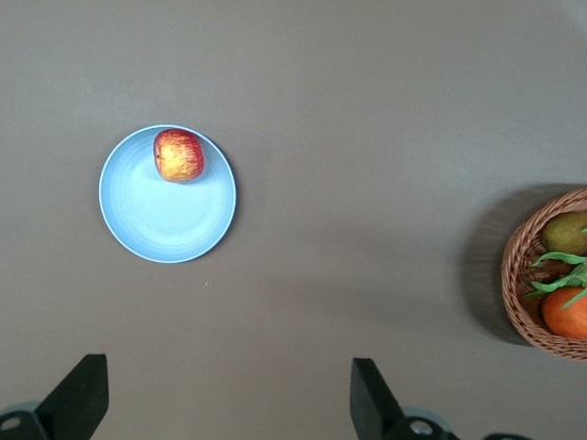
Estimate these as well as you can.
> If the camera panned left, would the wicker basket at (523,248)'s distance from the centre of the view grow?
yes
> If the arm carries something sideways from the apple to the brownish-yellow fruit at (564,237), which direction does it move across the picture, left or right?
right
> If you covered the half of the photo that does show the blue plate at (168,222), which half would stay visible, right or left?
right
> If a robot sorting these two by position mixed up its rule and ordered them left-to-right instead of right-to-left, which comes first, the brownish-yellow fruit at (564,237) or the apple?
the apple
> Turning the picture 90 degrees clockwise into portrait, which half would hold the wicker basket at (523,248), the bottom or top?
bottom
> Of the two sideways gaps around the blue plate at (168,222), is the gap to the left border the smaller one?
yes
